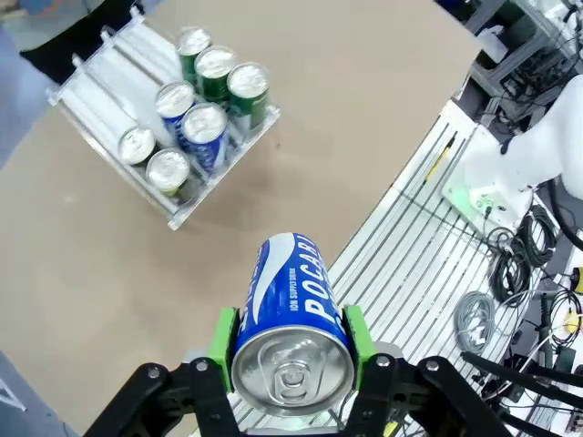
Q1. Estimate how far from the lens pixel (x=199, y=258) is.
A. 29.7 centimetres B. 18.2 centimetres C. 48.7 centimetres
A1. C.

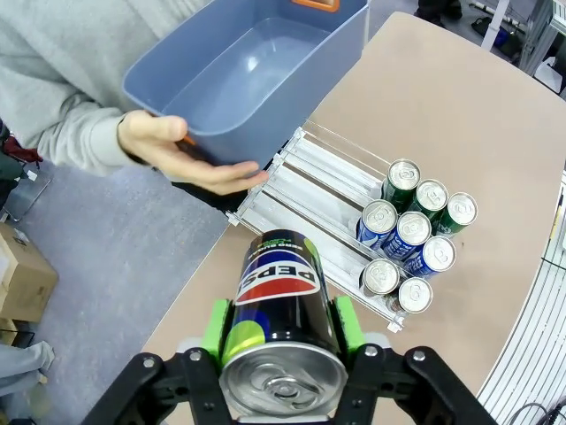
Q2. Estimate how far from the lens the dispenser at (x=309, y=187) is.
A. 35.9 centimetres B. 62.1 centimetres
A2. B.

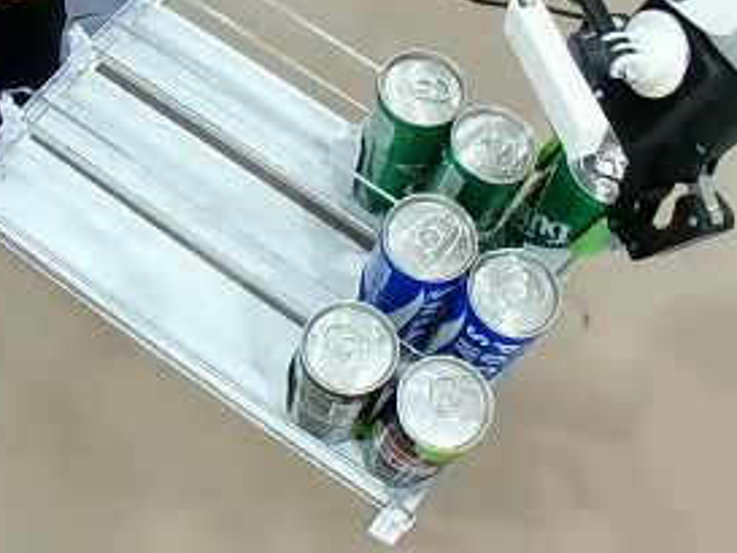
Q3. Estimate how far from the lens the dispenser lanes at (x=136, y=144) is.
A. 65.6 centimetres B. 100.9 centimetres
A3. A.

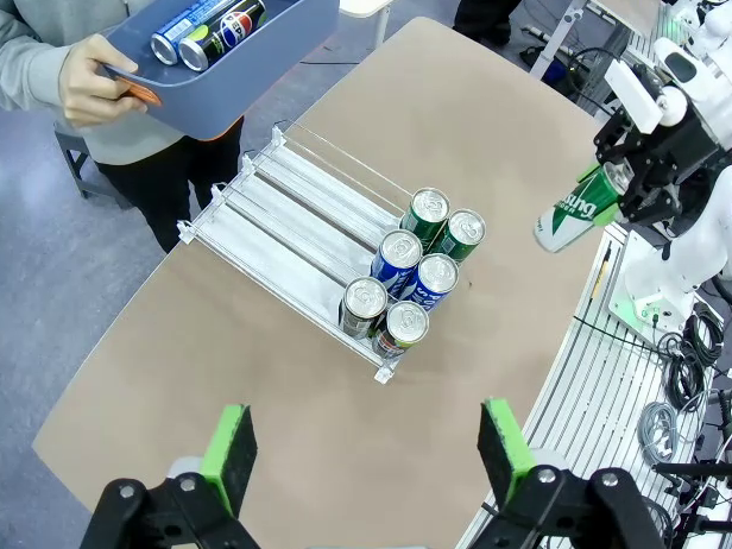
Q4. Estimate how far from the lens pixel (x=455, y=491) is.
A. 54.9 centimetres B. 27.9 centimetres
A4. A.

